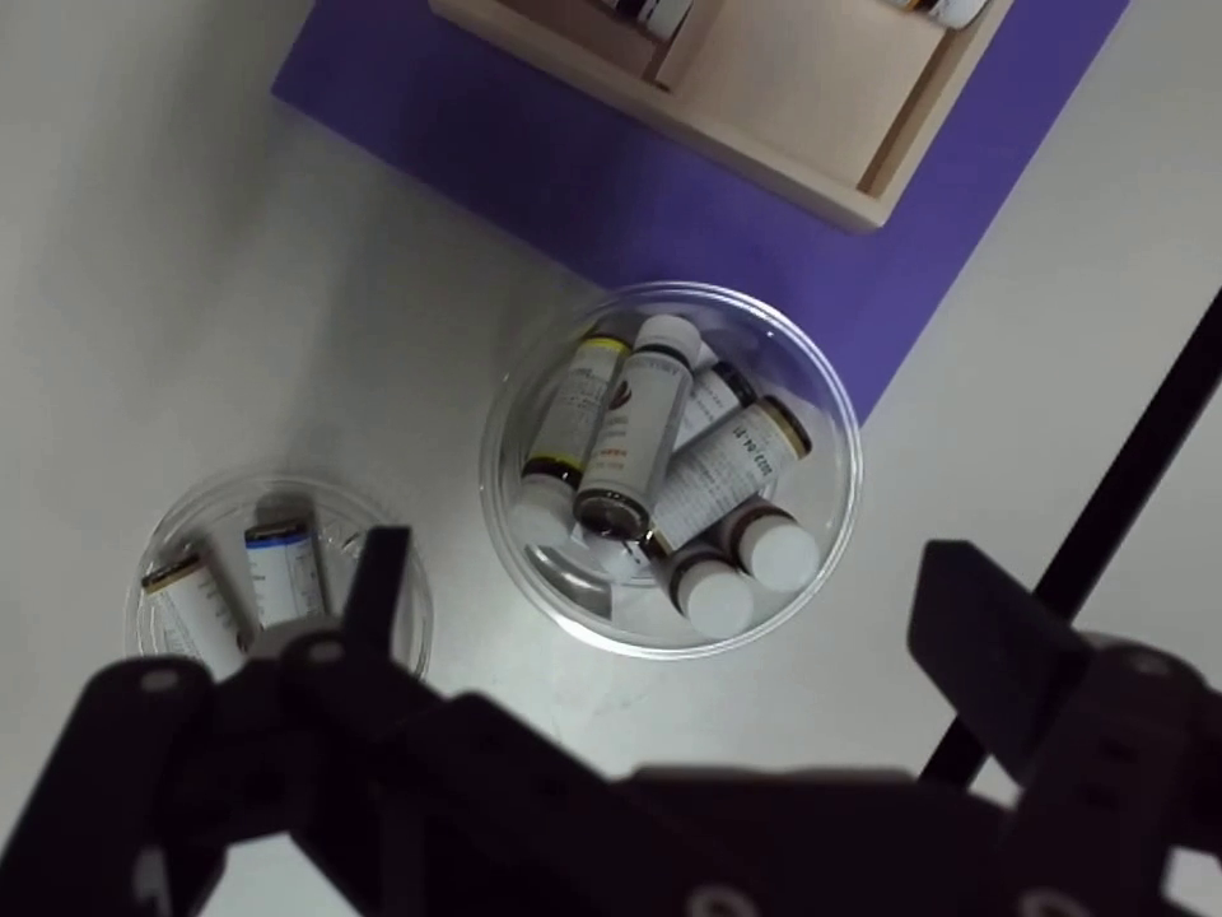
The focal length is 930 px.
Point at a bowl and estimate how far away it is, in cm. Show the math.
Pixel: (616, 613)
Edges: (484, 439), (857, 501)
Size in pixels = sqrt((857 - 484)^2 + (501 - 439)^2) = 378 px
Physical size ≈ 13.3 cm
Depth = focal length * physical size / size in pixels = 930 * 13.3 / 378 = 32.7 cm
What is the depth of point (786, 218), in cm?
35.2
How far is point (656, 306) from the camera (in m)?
0.331
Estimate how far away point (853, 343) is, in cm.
35.5
